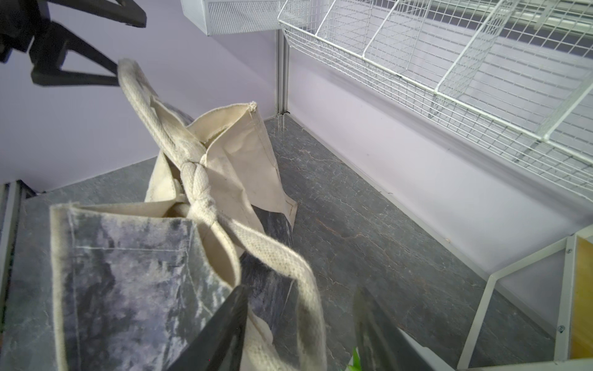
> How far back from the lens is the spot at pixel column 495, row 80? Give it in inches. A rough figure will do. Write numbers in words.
Thirteen inches.
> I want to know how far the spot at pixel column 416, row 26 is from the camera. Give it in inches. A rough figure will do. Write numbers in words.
Fifteen inches.
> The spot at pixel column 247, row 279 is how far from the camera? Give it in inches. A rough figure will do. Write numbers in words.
Eleven inches.
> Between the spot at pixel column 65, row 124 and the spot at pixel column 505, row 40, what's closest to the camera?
The spot at pixel column 505, row 40.
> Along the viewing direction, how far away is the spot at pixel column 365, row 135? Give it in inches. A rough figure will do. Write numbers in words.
Twenty-two inches.
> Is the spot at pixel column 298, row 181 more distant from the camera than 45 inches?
No.
